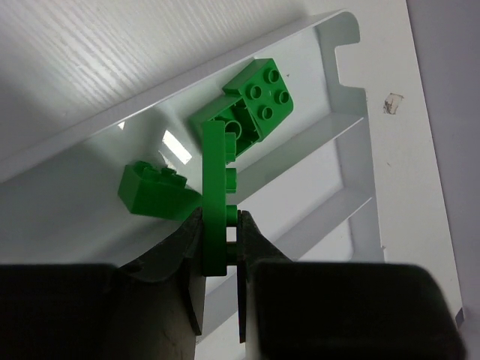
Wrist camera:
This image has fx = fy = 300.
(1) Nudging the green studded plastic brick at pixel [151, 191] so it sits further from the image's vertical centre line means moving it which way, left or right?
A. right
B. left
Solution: B. left
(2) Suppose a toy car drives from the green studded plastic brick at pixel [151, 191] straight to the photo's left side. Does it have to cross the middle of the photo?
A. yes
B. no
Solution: B. no
